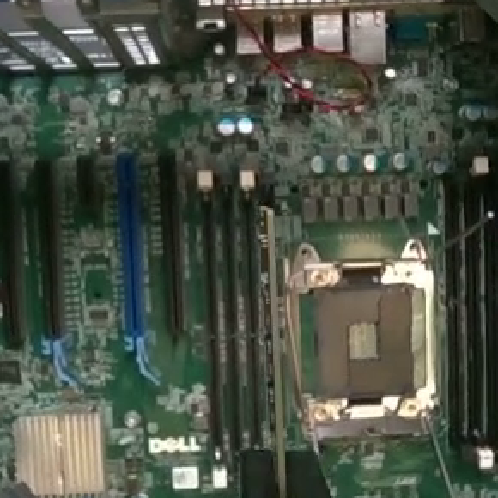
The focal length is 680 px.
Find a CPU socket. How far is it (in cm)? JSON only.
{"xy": [368, 309], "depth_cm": 34.9}
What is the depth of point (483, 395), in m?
0.351
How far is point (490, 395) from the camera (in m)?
0.349
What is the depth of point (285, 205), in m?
0.347
